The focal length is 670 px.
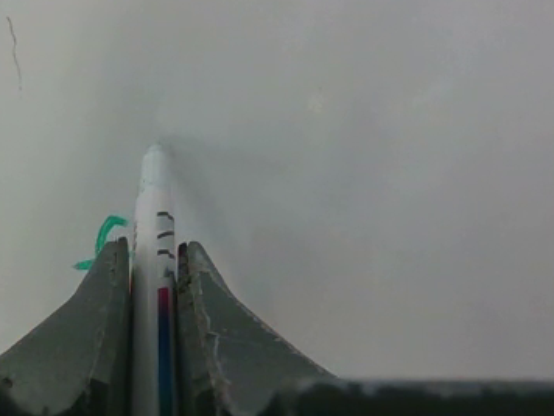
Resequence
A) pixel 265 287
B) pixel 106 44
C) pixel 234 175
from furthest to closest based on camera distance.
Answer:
1. pixel 265 287
2. pixel 234 175
3. pixel 106 44

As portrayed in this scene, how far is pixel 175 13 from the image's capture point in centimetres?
18.3

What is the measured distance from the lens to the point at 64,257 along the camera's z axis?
22.2 centimetres

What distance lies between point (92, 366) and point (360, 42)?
0.452ft

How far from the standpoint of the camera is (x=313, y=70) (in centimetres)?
19.4

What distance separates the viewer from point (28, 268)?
22.3 cm

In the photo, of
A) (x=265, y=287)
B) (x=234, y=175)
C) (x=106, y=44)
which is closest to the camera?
(x=106, y=44)

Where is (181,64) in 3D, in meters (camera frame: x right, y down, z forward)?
(-0.028, -0.041, 0.191)

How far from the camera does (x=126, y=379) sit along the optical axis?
109 mm

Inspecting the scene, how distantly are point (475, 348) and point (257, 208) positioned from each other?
0.309 feet

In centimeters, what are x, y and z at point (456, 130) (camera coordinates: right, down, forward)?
(5.1, -2.3, 20.7)

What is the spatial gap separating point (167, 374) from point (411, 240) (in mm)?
133

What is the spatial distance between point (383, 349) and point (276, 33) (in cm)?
12.1

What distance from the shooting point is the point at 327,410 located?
0.113 ft

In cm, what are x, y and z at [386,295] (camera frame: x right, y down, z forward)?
(3.5, 2.9, 23.6)

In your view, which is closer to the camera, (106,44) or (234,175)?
(106,44)

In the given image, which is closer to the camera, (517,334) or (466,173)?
(466,173)

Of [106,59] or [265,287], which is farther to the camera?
[265,287]

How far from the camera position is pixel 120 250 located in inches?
5.24

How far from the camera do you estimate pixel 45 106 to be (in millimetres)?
194

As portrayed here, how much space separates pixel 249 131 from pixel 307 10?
39mm

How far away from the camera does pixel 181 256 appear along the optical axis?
137 mm

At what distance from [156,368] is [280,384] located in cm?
4.0
